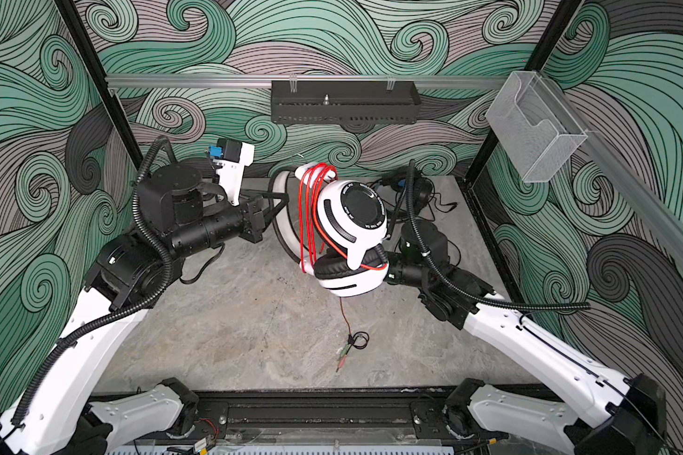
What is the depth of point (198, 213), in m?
0.42
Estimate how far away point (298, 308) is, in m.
0.92
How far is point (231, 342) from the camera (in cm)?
86.6
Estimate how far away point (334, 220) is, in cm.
40.9
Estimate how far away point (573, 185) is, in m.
0.84
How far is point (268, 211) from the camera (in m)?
0.55
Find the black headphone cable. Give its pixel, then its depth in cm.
(454, 205), 117.6 cm
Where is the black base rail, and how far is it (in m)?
(426, 412), 0.751 m
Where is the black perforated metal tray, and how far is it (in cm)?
(364, 102), 98.9 cm
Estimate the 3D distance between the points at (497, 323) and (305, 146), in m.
0.84
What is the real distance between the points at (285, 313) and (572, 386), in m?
0.62
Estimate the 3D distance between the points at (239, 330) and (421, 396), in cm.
45.9
